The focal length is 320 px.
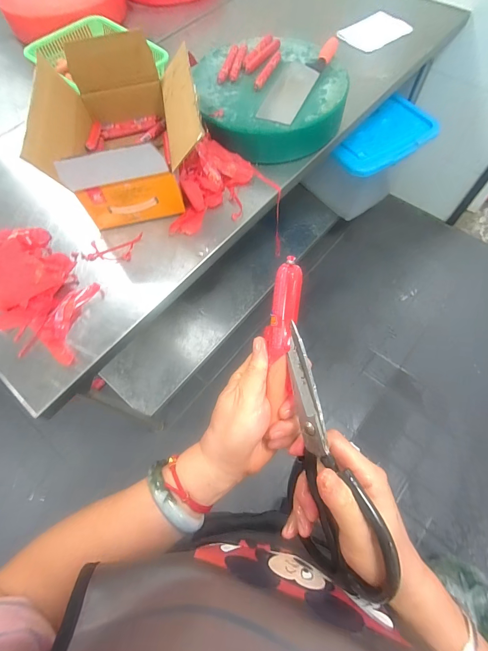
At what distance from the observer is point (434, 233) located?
1572 mm

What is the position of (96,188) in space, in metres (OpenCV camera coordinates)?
(-0.294, -0.273, 0.635)

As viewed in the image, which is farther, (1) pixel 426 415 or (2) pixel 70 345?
(1) pixel 426 415

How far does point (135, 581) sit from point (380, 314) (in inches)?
60.02

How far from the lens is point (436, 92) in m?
1.301

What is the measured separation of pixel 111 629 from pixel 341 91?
999 mm

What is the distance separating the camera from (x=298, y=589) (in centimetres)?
21.8

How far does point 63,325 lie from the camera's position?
2.072ft

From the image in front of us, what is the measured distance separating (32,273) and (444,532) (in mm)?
1483

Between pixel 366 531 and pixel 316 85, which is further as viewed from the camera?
pixel 316 85

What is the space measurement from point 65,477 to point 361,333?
1.422 metres

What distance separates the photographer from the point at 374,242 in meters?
1.564

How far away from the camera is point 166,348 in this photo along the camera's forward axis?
1209mm

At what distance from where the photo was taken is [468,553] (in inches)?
43.04

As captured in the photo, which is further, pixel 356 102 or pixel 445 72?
pixel 445 72

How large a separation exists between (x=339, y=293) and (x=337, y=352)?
34.9cm

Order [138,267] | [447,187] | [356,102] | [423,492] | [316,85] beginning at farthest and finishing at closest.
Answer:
[447,187] → [423,492] → [356,102] → [316,85] → [138,267]

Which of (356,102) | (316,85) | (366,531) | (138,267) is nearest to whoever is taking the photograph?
(366,531)

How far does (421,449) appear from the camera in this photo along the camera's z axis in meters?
1.222

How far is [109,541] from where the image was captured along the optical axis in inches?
10.19

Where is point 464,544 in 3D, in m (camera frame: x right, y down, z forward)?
(0.766, 0.761, 1.105)

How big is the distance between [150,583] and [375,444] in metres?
1.218

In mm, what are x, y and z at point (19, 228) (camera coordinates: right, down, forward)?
(-523, -225, 741)
